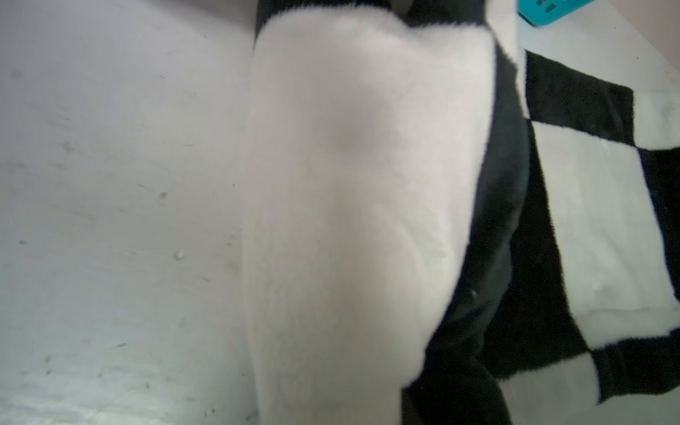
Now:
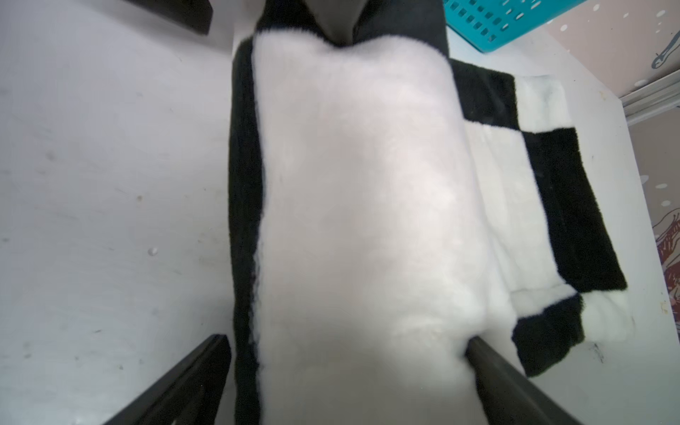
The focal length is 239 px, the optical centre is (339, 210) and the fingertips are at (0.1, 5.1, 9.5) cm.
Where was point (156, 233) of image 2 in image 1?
[182, 235]
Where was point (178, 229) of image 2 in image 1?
[205, 230]
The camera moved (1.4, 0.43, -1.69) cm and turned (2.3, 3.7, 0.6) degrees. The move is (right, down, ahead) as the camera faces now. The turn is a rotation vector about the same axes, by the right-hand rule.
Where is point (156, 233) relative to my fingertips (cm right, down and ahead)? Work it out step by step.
Match in image 1: (182, 235)
Lens distortion: small
With the camera's turn undone = (182, 235) rotated by (-2.3, -3.7, -0.6) degrees = (158, 248)
Parallax in y = 248 - 233 = 15 px
Pixels from centre = 248 - 210 = 38 px
Depth = (focal length × move down - pixels from centre × move ahead) / parallax = (239 × 0.43 - 38 × (-1.69)) / 15 = (102.77 - (-64.22)) / 15 = 166.99 / 15 = 11.1 cm
Right of the camera = (x - centre x) × depth / focal length = (156 - 339) × 11.1 / 239 = -8.5 cm
Down from the camera = (y - centre y) × depth / focal length = (233 - 210) × 11.1 / 239 = 1.1 cm
Offset = (right, down, depth) - fingertips = (-8.5, 1.1, 11.1) - (0.1, 5.1, 9.5) = (-8.6, -4.0, 1.6) cm
Is that point where the fingertips would close? no
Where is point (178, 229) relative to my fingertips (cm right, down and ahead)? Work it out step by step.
Match in image 1: (205, 230)
Lens distortion: small
With the camera's turn undone = (205, 230) rotated by (-2.3, -3.7, -0.6) degrees = (184, 242)
Parallax in y = 242 - 229 = 13 px
Pixels from centre = 242 - 210 = 32 px
Depth = (focal length × move down - pixels from centre × move ahead) / parallax = (239 × 0.43 - 32 × (-1.69)) / 13 = (102.77 - (-54.08)) / 13 = 156.85 / 13 = 12.1 cm
Right of the camera = (x - centre x) × depth / focal length = (178 - 339) × 12.1 / 239 = -8.2 cm
Down from the camera = (y - centre y) × depth / focal length = (229 - 210) × 12.1 / 239 = 1.0 cm
Offset = (right, down, depth) - fingertips = (-8.2, 1.0, 12.1) - (0.1, 5.1, 9.5) = (-8.3, -4.1, 2.6) cm
Is that point where the fingertips would close? no
